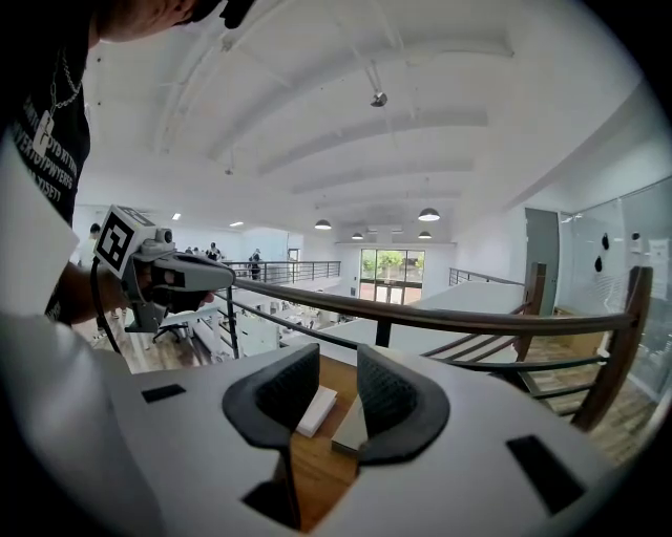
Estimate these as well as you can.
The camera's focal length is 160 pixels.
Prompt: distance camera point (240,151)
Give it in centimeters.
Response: Around 310.0 centimeters.

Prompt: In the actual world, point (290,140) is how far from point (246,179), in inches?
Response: That's roughly 93.8 inches.

